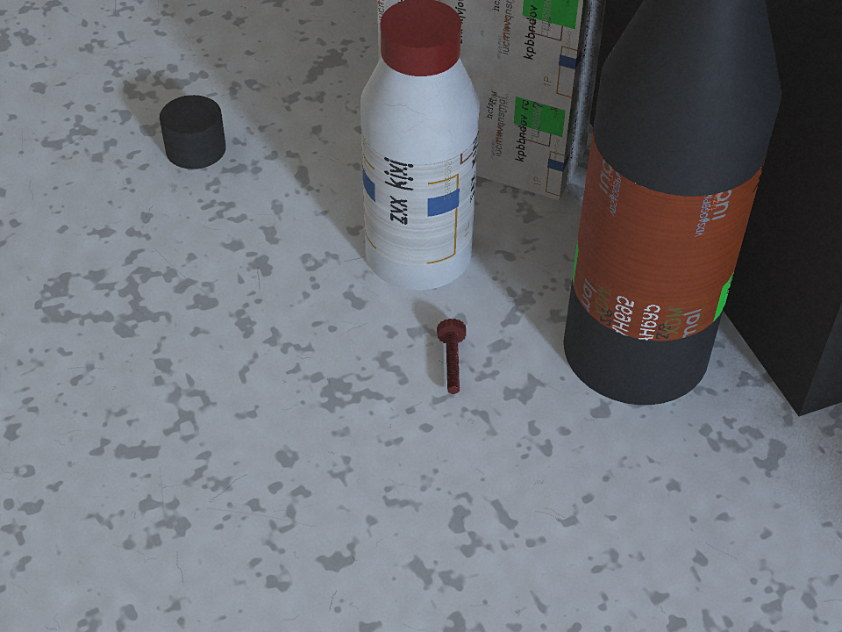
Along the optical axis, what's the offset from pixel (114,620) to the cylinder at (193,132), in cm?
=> The gap is 13.6 cm.
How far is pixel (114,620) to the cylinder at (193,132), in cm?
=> 23.3 cm
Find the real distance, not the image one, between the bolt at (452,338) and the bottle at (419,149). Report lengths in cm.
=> Straight line: 8.1 cm.
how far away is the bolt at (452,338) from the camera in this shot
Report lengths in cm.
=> Estimated at 53.5 cm.
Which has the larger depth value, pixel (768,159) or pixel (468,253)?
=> Pixel (468,253), it's more distant.
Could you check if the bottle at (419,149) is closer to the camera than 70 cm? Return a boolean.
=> True
